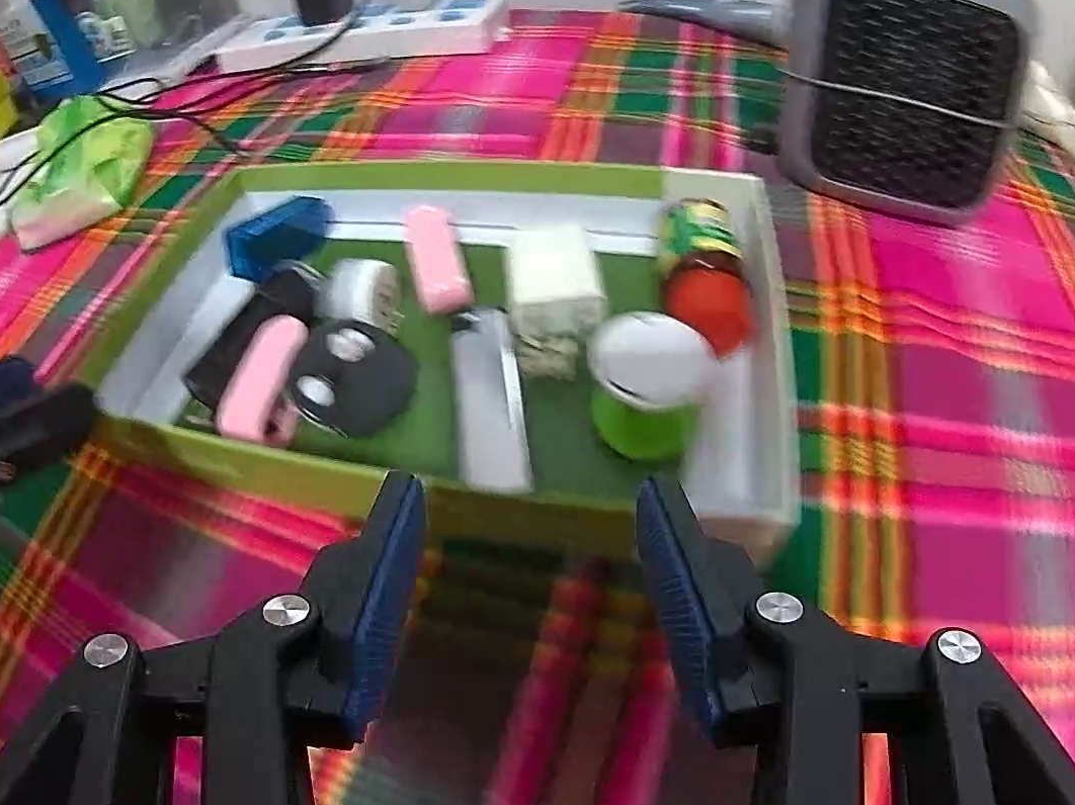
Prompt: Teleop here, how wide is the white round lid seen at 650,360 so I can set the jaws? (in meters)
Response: approximately 0.036 m

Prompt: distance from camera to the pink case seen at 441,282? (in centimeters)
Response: approximately 22.3 cm

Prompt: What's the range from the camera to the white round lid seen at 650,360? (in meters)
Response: approximately 0.173 m

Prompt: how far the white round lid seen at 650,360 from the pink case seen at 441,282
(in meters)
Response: approximately 0.086 m

